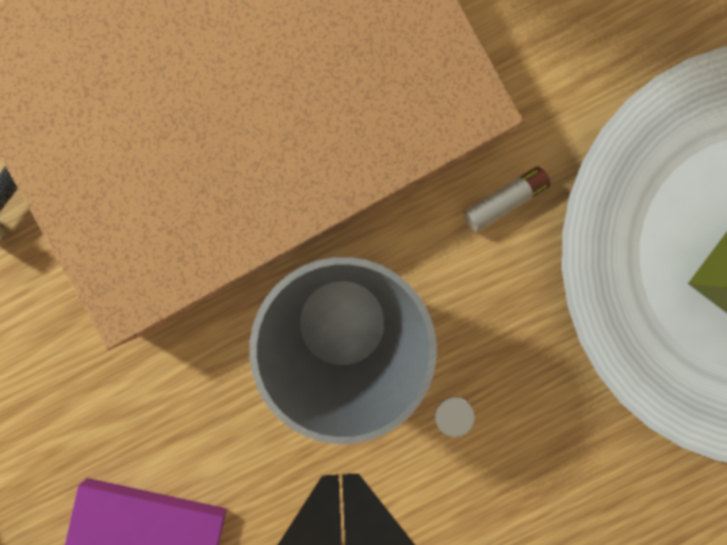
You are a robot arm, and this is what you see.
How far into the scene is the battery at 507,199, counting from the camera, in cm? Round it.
25 centimetres

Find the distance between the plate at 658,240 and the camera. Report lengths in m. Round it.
0.27 metres

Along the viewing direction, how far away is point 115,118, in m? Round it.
0.22 metres

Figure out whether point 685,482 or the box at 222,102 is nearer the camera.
the box at 222,102

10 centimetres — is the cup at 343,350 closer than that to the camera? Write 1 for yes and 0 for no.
0

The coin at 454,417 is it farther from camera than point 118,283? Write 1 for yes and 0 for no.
1

